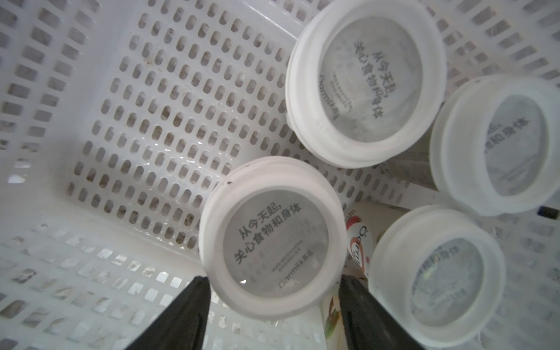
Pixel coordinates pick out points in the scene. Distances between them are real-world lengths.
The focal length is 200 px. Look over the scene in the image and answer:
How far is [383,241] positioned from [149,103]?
0.591 ft

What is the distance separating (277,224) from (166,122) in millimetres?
120

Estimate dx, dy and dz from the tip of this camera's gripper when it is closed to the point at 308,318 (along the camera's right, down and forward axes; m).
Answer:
(0.027, 0.062, 0.070)

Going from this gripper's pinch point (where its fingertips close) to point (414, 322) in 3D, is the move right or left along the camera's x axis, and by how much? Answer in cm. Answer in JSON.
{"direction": "right", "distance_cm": 6.9}

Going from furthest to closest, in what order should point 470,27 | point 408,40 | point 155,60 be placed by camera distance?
point 155,60 > point 470,27 > point 408,40

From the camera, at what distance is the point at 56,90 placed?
12.5 centimetres

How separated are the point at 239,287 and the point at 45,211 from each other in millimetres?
172

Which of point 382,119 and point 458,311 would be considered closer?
point 382,119

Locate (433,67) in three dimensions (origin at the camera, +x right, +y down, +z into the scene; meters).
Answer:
(0.066, -0.042, 0.082)

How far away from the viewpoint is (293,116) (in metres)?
0.087

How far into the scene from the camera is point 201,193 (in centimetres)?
15.8

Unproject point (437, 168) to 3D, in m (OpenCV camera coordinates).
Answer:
(0.085, -0.003, 0.103)

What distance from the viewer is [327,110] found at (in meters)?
0.082

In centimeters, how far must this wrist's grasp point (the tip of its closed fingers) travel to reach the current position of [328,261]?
2.9

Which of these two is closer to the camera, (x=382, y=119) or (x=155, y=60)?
(x=382, y=119)

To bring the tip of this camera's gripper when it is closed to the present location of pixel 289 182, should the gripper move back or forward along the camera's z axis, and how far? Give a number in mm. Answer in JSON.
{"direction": "back", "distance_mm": 17}

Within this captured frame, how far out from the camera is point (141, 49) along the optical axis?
144 millimetres

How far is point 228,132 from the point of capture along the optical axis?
0.155 metres

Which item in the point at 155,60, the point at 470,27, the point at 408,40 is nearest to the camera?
the point at 408,40

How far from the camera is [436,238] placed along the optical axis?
0.095 m

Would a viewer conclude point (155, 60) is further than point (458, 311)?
Yes

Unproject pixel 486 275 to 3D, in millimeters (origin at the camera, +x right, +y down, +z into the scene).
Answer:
(111, 49, 103)

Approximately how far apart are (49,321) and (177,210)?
0.082 meters

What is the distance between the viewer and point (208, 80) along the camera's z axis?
0.495 feet

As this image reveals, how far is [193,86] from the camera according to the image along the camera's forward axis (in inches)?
5.85

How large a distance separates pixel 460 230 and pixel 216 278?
116 millimetres

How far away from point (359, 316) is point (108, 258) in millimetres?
161
